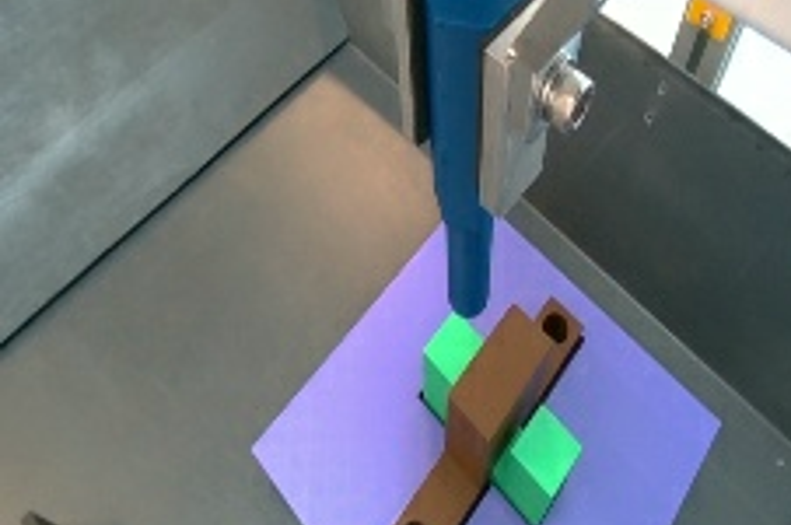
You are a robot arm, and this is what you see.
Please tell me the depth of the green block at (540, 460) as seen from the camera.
approximately 30.9cm
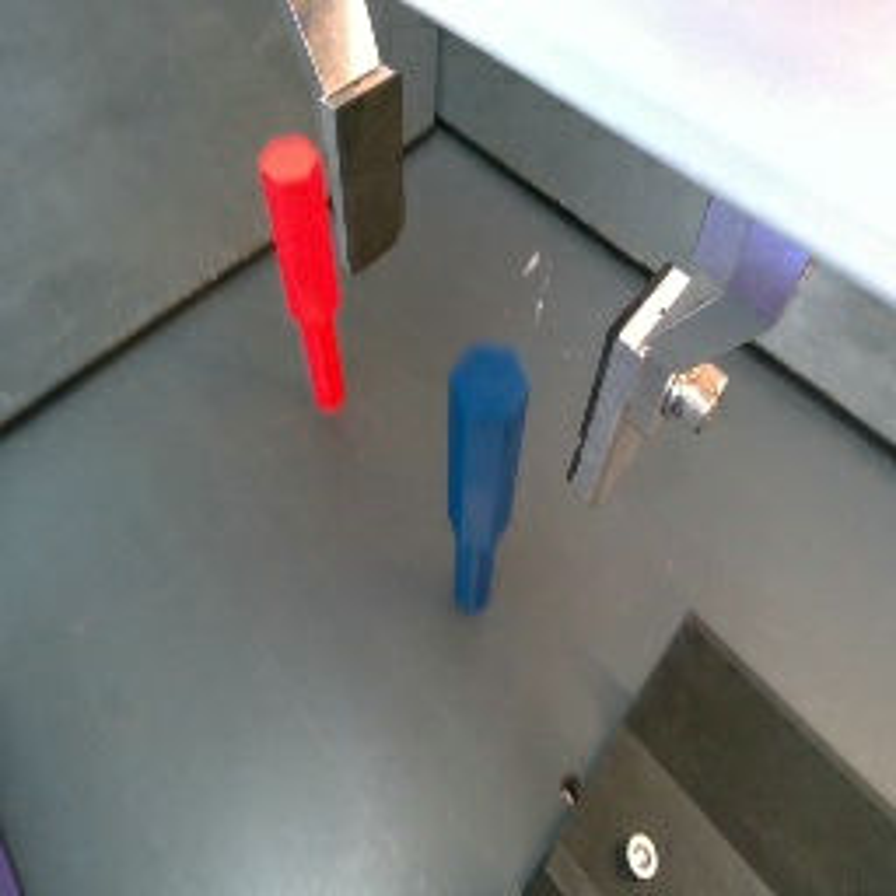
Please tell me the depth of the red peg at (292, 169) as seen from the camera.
approximately 19.9cm
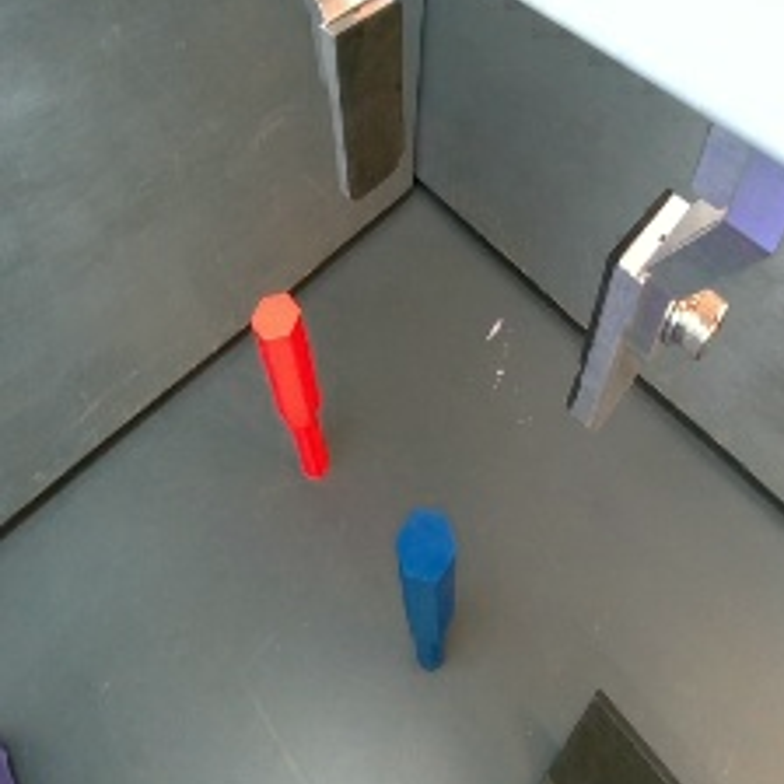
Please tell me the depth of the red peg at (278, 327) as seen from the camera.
approximately 24.6cm
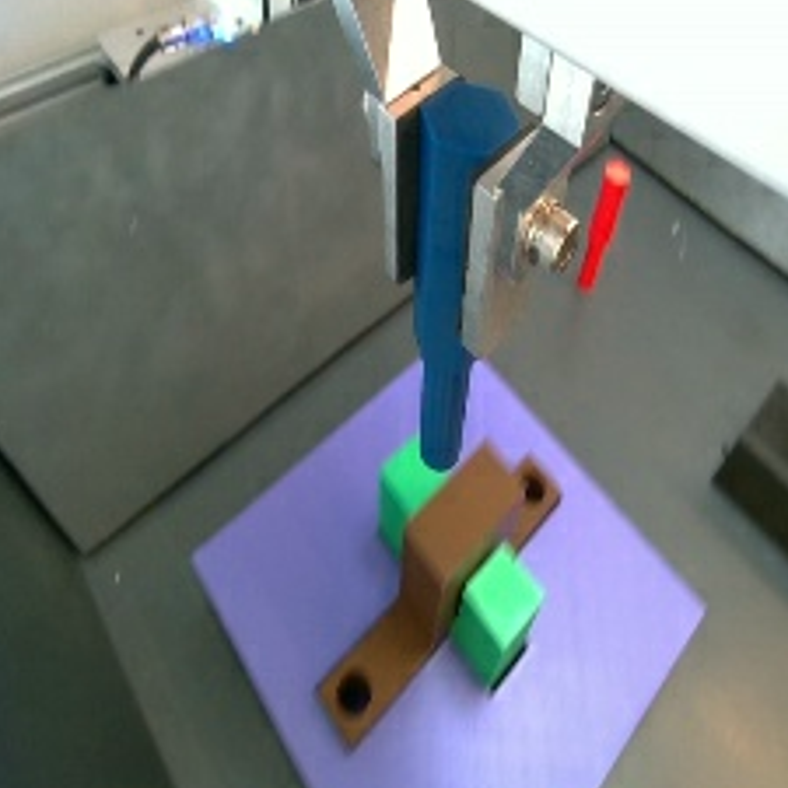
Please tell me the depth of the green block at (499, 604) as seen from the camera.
approximately 27.9cm
